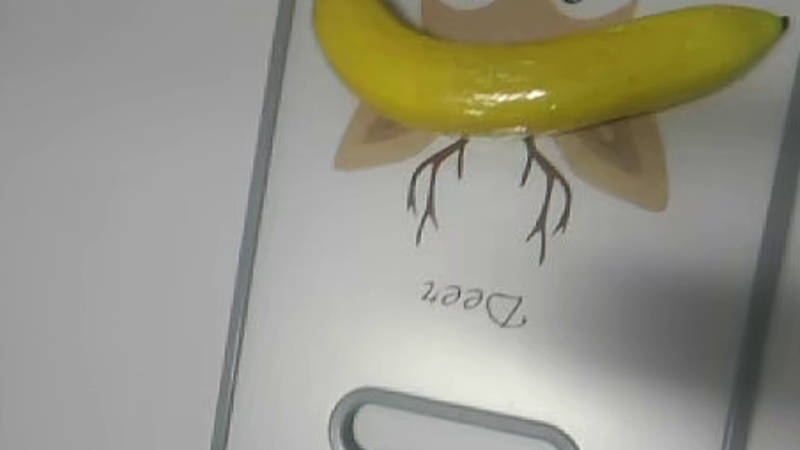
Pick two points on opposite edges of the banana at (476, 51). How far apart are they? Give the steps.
True size ≈ 15.7 cm
Edges: (316, 26), (720, 90)
Size in pixels = sqrt((720 - 316)^2 + (90 - 26)^2) = 409 px
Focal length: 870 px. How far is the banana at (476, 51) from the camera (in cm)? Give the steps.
Depth = focal length * true size / size in pixels = 870 * 15.7 / 409 = 33.4 cm
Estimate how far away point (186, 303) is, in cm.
41.6
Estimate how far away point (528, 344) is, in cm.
36.4
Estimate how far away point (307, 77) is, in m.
0.388
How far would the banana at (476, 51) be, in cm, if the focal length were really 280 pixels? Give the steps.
Depth = focal length * true size / size in pixels = 280 * 15.7 / 409 = 10.7 cm
